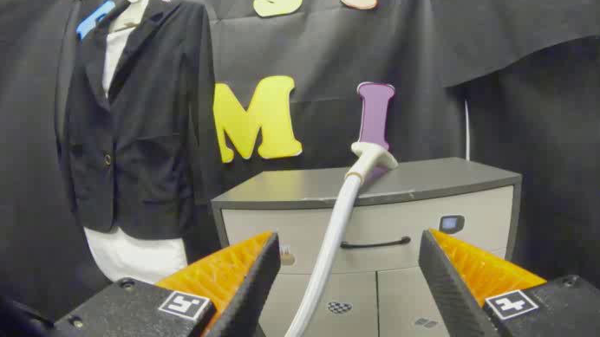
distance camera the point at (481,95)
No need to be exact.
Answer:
73 cm
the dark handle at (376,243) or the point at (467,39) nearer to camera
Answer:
the dark handle at (376,243)
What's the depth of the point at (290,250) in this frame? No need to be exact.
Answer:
46 cm
